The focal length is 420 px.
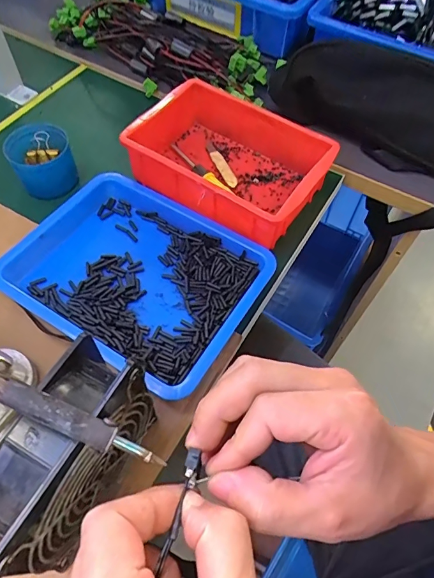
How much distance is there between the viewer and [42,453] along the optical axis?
21.3 centimetres

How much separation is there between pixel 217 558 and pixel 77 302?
267 millimetres

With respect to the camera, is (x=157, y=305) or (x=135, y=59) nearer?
(x=157, y=305)

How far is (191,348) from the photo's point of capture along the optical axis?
36.4 centimetres

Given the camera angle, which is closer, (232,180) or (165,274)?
(165,274)

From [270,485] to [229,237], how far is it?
0.848 feet

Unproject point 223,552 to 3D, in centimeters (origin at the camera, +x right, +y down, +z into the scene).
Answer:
(0.3, 11.2, 17.9)

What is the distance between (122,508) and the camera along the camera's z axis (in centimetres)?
18.0

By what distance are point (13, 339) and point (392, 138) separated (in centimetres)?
45.4

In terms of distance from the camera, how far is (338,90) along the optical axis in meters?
0.476

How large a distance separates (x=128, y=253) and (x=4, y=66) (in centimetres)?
33.3

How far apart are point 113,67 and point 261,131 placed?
0.860 ft

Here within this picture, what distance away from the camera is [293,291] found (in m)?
1.162

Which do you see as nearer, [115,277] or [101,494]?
[101,494]

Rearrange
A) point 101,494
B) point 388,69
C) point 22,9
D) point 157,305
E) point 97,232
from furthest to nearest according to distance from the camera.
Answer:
point 22,9
point 388,69
point 97,232
point 157,305
point 101,494

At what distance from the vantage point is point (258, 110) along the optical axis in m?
0.475

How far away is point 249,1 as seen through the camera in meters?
0.599

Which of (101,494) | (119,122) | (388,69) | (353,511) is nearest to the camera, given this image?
(353,511)

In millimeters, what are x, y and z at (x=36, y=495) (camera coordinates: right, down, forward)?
(-89, 102, 208)

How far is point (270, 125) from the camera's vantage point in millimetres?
475

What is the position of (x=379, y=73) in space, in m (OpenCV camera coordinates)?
(0.187, -0.249, 0.487)

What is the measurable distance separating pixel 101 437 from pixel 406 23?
0.677m

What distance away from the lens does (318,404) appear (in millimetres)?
209
